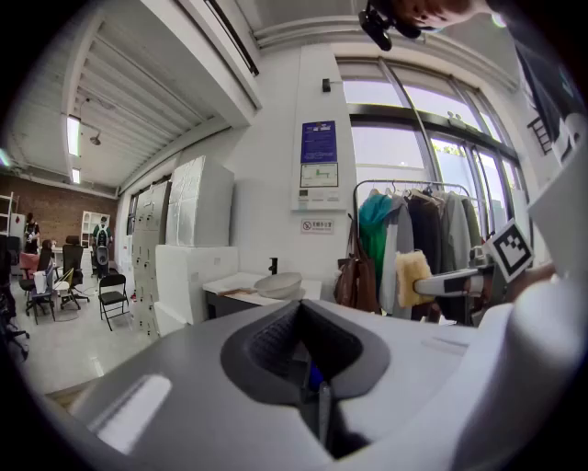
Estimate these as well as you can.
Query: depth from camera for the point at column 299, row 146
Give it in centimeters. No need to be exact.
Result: 111
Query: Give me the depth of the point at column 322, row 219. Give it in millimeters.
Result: 1061
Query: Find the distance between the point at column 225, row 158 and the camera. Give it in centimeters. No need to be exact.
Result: 136
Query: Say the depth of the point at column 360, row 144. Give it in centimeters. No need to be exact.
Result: 134
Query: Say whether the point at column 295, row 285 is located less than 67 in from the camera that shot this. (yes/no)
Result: Yes
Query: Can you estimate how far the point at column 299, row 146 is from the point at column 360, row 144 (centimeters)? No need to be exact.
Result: 79
